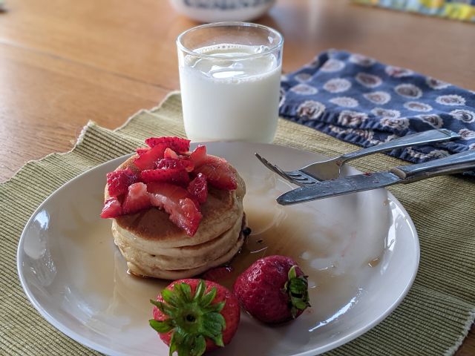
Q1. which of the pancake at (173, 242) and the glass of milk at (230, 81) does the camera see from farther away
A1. the glass of milk

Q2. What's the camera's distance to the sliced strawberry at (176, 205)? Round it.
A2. approximately 52 centimetres

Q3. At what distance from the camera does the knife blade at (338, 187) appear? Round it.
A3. approximately 56 centimetres

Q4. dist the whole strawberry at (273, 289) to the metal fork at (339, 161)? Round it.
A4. approximately 15 centimetres

